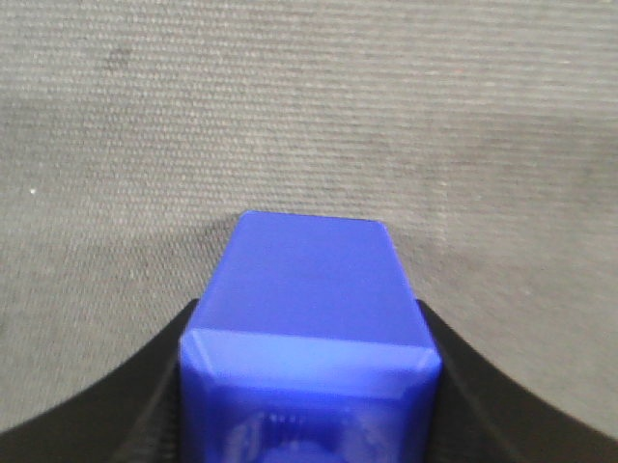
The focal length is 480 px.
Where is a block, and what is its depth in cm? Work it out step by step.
Position in the image: (310, 359)
Endpoints: (182, 337), (431, 337)
Apparent size = 431 − 182 = 249 px
Actual size ≈ 4.4 cm
Distance from the camera = focal length × actual size ÷ apparent size = 480 × 4.4 ÷ 249 = 8.5 cm
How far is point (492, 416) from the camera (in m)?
0.07
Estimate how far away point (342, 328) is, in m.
0.09
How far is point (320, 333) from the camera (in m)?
0.08
